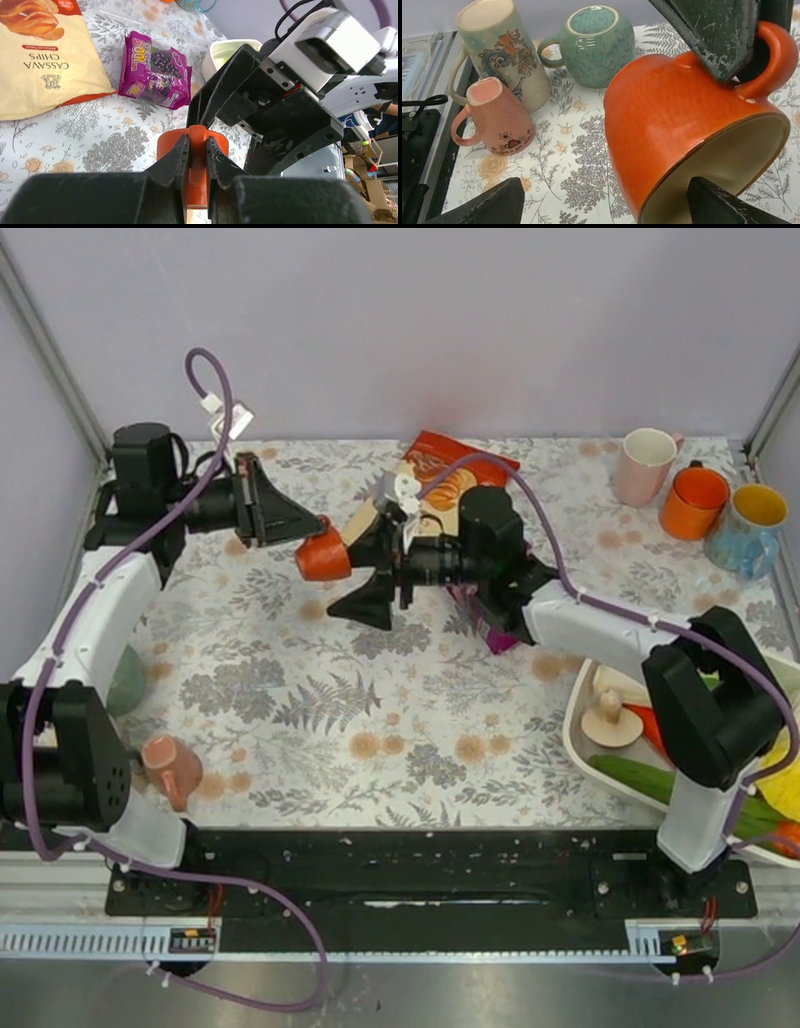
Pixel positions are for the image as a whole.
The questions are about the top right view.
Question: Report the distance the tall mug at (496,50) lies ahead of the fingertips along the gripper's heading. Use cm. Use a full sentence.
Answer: The approach depth from the fingertips to the tall mug at (496,50) is about 26.8 centimetres.

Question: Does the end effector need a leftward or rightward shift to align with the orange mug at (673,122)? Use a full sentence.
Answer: Aligning the TCP with the orange mug at (673,122) requires a shift to the right.

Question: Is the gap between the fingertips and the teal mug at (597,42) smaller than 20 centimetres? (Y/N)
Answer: N

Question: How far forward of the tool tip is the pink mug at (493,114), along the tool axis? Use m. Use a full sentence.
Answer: The pink mug at (493,114) lies ahead of the gripper tips, along the gripper axis, by 0.202 metres.

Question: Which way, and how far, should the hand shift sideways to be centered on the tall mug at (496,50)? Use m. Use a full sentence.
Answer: Measured left/right from the fingertips, the tall mug at (496,50) sits 0.133 metres left.

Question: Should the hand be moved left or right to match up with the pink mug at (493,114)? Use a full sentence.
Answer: The pink mug at (493,114) lies to the gripper's left.

